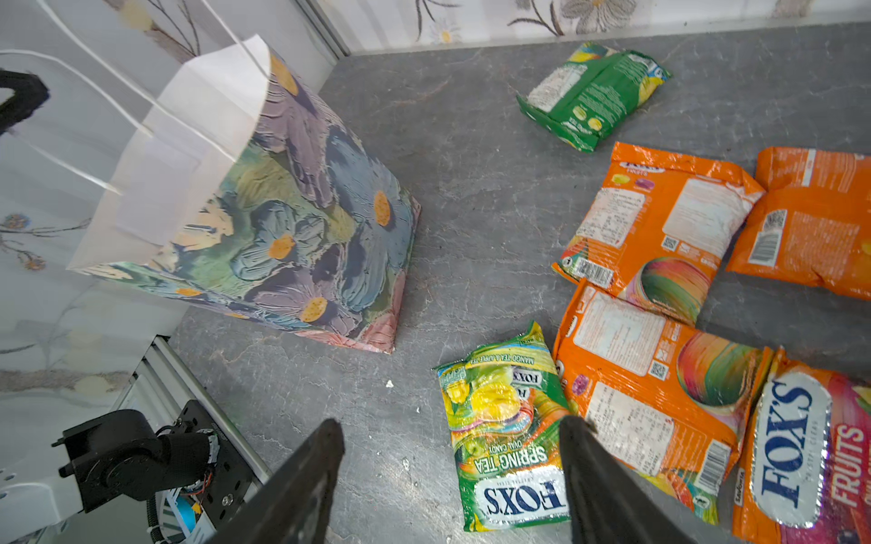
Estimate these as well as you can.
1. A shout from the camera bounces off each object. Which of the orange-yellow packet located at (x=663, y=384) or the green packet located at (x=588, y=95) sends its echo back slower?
the green packet
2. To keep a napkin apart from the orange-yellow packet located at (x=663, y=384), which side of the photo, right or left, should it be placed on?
left
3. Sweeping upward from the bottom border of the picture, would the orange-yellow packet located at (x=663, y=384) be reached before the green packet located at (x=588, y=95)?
yes
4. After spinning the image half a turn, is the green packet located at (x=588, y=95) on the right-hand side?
no
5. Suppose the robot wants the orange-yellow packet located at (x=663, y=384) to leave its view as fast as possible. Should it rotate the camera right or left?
left
